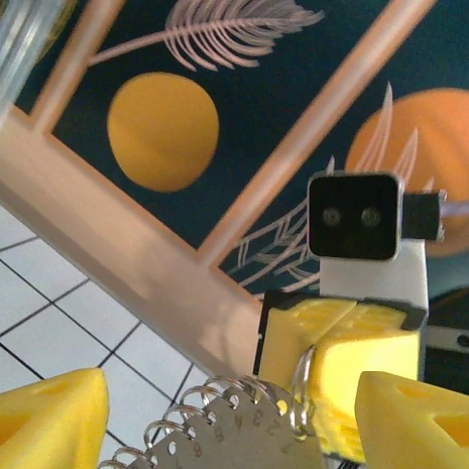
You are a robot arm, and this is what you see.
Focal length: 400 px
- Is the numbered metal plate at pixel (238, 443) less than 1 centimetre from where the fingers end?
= nope
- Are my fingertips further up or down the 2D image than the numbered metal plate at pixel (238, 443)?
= up
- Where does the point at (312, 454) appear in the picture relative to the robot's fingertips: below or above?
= below
